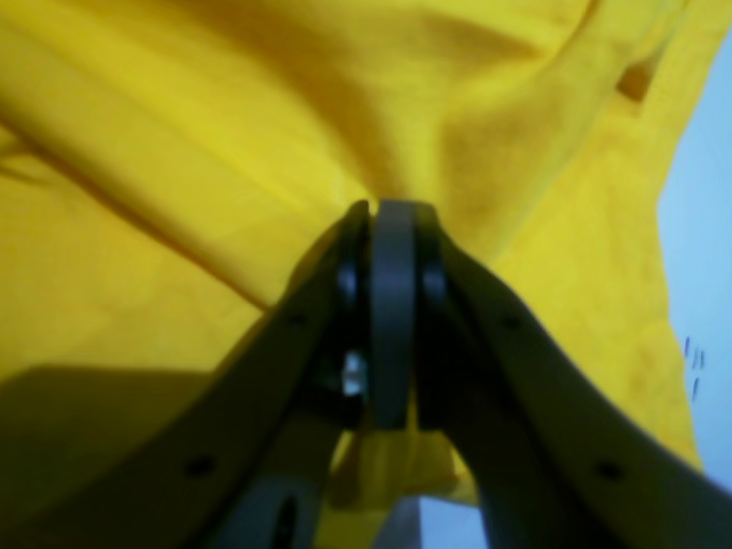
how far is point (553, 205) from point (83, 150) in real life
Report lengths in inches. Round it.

Around 4 inches, point to point.

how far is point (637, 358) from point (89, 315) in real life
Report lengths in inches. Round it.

Around 5 inches, point to point.

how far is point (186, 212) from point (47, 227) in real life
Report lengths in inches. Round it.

Around 1 inch, point to point.

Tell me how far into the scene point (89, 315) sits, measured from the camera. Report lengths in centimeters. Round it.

The depth is 11 centimeters.

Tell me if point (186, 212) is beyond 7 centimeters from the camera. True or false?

true

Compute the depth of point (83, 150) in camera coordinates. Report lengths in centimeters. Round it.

11 centimeters or so.

